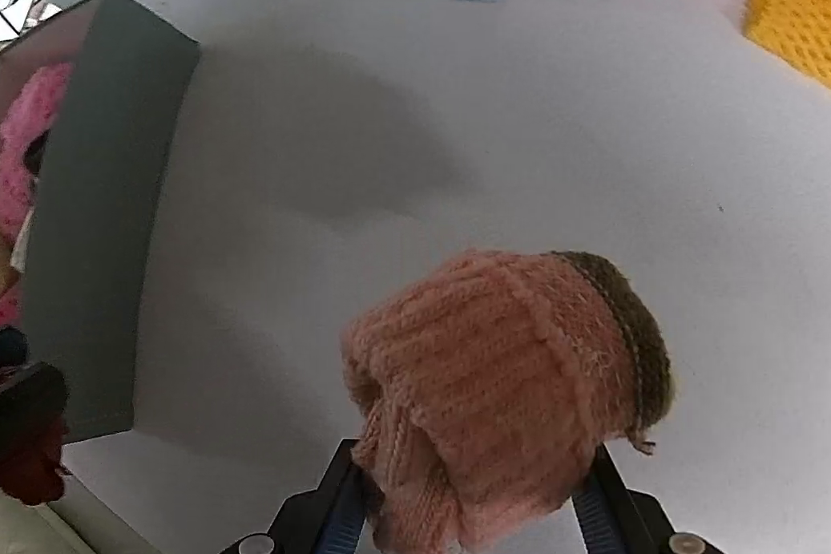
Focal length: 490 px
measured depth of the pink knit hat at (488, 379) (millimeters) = 86
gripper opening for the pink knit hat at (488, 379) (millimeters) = 68
